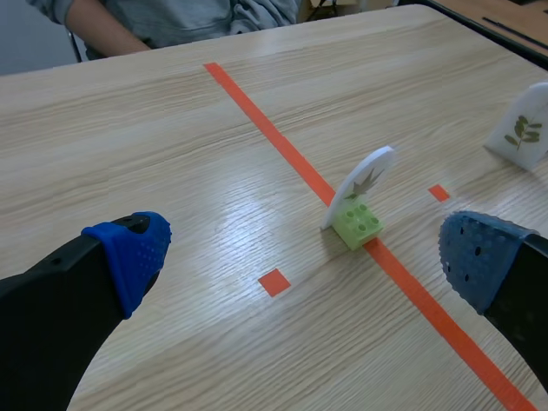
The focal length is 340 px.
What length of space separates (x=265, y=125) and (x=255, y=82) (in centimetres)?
8.9

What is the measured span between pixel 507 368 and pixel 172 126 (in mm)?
389

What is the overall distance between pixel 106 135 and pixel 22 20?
0.71 m

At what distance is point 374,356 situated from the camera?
0.25 metres

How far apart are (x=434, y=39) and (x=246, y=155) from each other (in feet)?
1.54

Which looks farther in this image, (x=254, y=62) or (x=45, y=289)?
(x=254, y=62)

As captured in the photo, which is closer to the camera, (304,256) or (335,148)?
(304,256)

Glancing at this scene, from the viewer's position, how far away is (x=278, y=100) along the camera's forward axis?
17.42 inches

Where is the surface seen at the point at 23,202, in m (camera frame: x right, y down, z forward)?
(-0.223, -0.002, 0.304)

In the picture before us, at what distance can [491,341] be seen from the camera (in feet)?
0.88

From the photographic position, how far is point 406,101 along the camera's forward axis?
1.562 feet

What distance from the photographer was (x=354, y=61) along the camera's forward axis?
529mm

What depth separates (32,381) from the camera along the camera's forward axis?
0.215 ft

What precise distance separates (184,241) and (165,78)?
253mm

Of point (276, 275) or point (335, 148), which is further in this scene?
point (335, 148)

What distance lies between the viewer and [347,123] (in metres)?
0.43

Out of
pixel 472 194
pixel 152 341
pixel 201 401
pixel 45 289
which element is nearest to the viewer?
pixel 45 289

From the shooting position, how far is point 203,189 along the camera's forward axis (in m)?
0.34

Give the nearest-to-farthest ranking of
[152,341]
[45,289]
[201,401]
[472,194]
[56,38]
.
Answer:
[45,289]
[201,401]
[152,341]
[472,194]
[56,38]

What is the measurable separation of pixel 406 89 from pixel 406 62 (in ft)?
0.27

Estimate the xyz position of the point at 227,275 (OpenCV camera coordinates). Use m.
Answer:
(-0.038, 0.058, 0.280)

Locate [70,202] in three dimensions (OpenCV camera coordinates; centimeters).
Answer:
(-18.4, -0.3, 31.0)

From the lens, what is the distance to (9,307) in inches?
2.39
